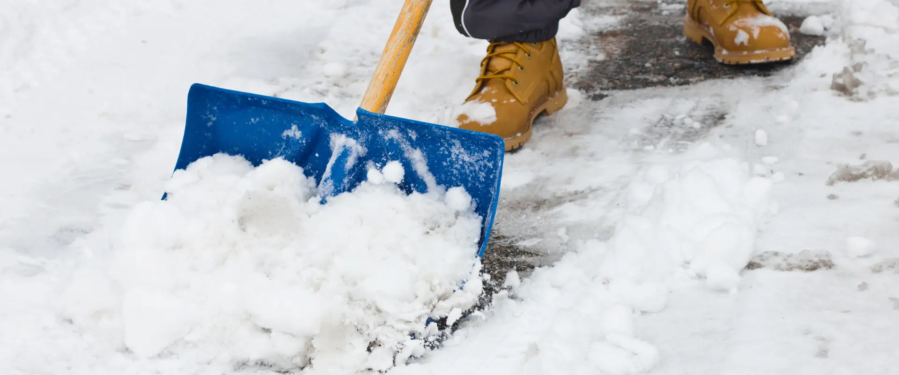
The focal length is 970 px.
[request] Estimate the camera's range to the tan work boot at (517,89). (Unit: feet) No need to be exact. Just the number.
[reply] 7
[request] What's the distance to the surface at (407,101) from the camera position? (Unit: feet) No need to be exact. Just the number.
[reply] 7
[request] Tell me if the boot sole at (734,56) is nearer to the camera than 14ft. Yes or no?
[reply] yes
